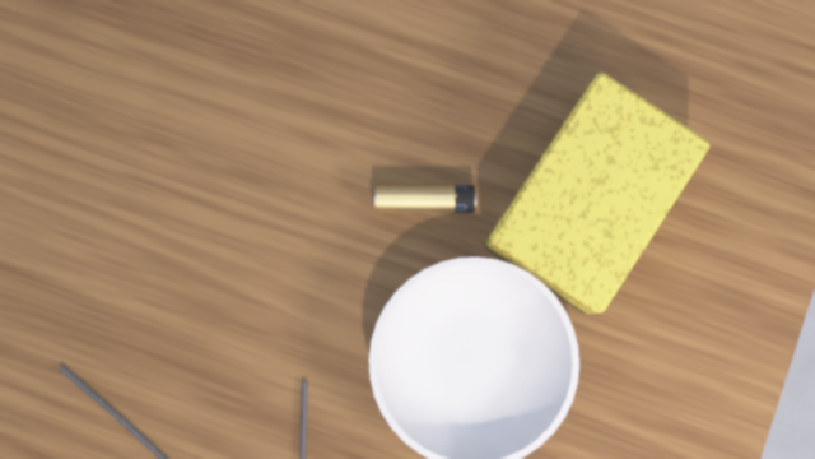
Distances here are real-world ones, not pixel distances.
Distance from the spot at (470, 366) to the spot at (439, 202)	0.084 meters
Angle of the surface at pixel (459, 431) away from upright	52°
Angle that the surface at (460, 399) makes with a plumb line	90°
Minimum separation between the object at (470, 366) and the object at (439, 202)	0.028 meters
